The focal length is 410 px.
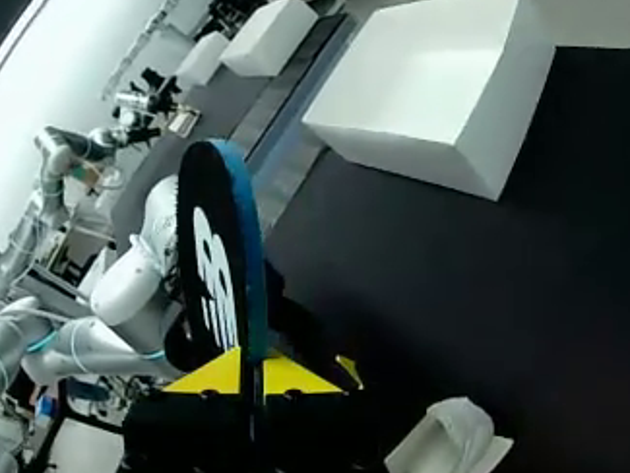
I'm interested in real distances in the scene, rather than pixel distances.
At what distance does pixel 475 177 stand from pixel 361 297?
26.1 cm

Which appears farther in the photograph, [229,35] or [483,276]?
[229,35]

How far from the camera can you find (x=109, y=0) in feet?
11.517

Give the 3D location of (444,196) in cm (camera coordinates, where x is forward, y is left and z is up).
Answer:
(61.7, -20.5, 5.9)

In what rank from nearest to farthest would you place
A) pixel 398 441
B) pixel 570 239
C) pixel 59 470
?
pixel 570 239 < pixel 398 441 < pixel 59 470

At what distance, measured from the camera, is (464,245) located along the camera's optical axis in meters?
0.553

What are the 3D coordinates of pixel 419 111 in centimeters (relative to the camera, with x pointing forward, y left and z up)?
(52.6, -14.7, 16.6)

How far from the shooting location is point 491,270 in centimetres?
50.4

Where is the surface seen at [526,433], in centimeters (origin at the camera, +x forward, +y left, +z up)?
(36.9, -23.9, -21.8)

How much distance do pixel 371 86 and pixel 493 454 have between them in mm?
566

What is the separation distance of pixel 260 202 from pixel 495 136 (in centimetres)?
65.4

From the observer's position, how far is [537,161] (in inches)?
20.27

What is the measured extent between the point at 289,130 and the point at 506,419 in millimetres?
1066

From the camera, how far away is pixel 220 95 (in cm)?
180.9

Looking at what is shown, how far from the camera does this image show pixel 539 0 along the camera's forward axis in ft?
5.354

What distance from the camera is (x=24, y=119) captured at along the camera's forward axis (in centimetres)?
346.7

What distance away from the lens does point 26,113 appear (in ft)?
11.347

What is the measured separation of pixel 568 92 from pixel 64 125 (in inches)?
178.53

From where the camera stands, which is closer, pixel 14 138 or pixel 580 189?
pixel 580 189

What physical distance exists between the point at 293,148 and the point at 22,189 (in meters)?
4.116

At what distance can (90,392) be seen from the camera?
2.583 meters

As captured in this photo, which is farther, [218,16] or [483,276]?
[218,16]

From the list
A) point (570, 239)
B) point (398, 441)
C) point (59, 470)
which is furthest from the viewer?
point (59, 470)
